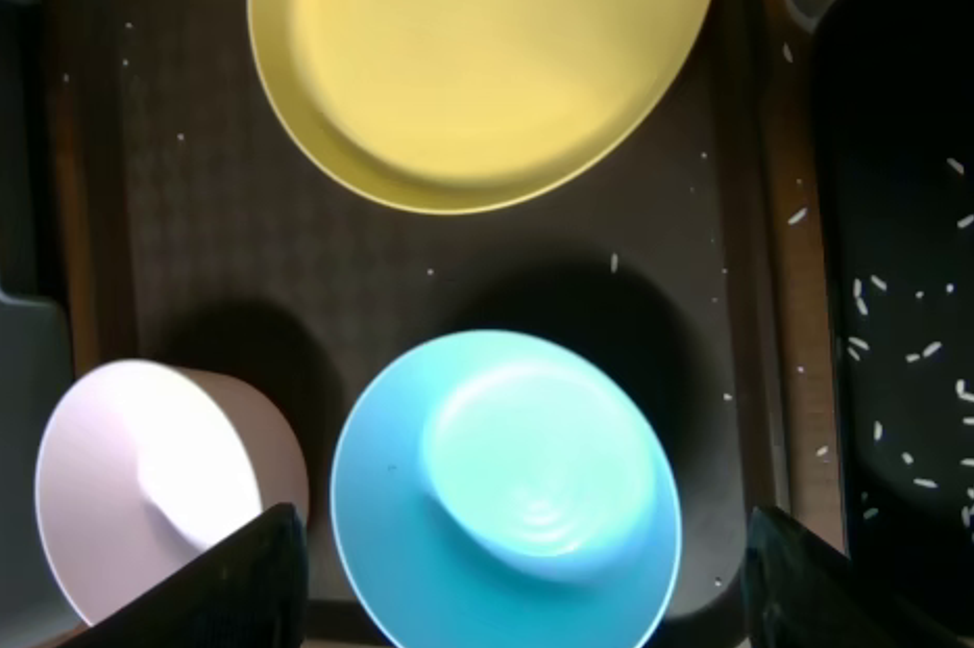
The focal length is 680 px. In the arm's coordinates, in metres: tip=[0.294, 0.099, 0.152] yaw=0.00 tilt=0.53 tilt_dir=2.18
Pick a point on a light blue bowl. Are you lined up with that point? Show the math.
Light blue bowl: at (507, 511)
Spot straight below the gripper: (649, 424)
Error right in the image ~ -0.059 m
Error up in the image ~ -0.041 m
Image right, in the arm's axes = (cos(yaw), sin(yaw)) = (cos(0.00), sin(0.00)) = (1.000, 0.000)
Image up, in the arm's axes = (-sin(yaw), cos(yaw)) = (0.000, 1.000)
Move = error right * image right + error up * image up = -0.059 * (1.000, 0.000) + (-0.041) * (0.000, 1.000) = (-0.059, -0.041) m
Goal = tip + move = (0.294, 0.099) + (-0.059, -0.041) = (0.235, 0.058) m
Distance to move = sqrt((-0.059)**2 + (-0.041)**2) = 0.072 m
Lined up (within 0.02 m)? 0.072 >= 0.02, so no
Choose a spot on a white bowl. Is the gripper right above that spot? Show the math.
White bowl: at (169, 459)
Spot straight below the gripper: (649, 424)
Error right in the image ~ -0.224 m
Error up in the image ~ -0.032 m
Image right, in the arm's axes = (cos(yaw), sin(yaw)) = (cos(0.00), sin(0.00)) = (1.000, 0.000)
Image up, in the arm's axes = (-sin(yaw), cos(yaw)) = (0.000, 1.000)
Move = error right * image right + error up * image up = -0.224 * (1.000, 0.000) + (-0.032) * (0.000, 1.000) = (-0.224, -0.032) m
Goal = tip + move = (0.294, 0.099) + (-0.224, -0.032) = (0.070, 0.067) m
Distance to move = sqrt((-0.224)**2 + (-0.032)**2) = 0.226 m
Lined up (within 0.02 m)? 0.226 >= 0.02, so no
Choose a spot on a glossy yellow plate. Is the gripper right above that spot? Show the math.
Glossy yellow plate: at (470, 63)
Spot straight below the gripper: (649, 424)
Error right in the image ~ -0.073 m
Error up in the image ~ 0.134 m
Image right, in the arm's axes = (cos(yaw), sin(yaw)) = (cos(0.00), sin(0.00)) = (1.000, 0.000)
Image up, in the arm's axes = (-sin(yaw), cos(yaw)) = (0.000, 1.000)
Move = error right * image right + error up * image up = -0.073 * (1.000, 0.000) + 0.134 * (0.000, 1.000) = (-0.073, 0.134) m
Goal = tip + move = (0.294, 0.099) + (-0.073, 0.134) = (0.221, 0.233) m
Distance to move = sqrt((-0.073)**2 + 0.134**2) = 0.153 m
Lined up (within 0.02 m)? 0.153 >= 0.02, so no
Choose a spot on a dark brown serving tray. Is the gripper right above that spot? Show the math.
Dark brown serving tray: at (257, 278)
Spot straight below the gripper: (649, 424)
Error right in the image ~ -0.177 m
Error up in the image ~ 0.052 m
Image right, in the arm's axes = (cos(yaw), sin(yaw)) = (cos(0.00), sin(0.00)) = (1.000, 0.000)
Image up, in the arm's axes = (-sin(yaw), cos(yaw)) = (0.000, 1.000)
Move = error right * image right + error up * image up = -0.177 * (1.000, 0.000) + 0.052 * (0.000, 1.000) = (-0.177, 0.052) m
Goal = tip + move = (0.294, 0.099) + (-0.177, 0.052) = (0.117, 0.151) m
Distance to move = sqrt((-0.177)**2 + 0.052**2) = 0.184 m
Lined up (within 0.02 m)? 0.184 >= 0.02, so no
